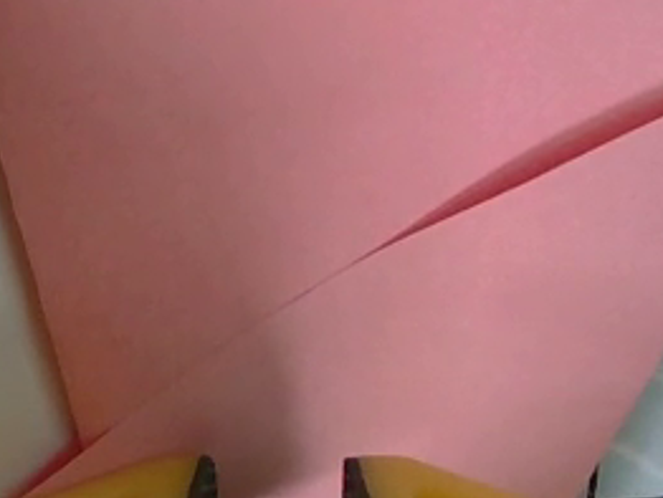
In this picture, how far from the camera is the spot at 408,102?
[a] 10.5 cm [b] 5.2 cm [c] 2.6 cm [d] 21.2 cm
a
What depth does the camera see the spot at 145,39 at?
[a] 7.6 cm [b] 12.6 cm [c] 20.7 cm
a
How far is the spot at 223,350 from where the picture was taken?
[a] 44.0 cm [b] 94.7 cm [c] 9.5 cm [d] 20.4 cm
c
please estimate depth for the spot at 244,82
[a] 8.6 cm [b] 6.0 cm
a
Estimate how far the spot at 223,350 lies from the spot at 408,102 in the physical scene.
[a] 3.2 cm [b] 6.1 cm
a
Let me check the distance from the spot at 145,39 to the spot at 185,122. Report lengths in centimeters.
0.9 cm
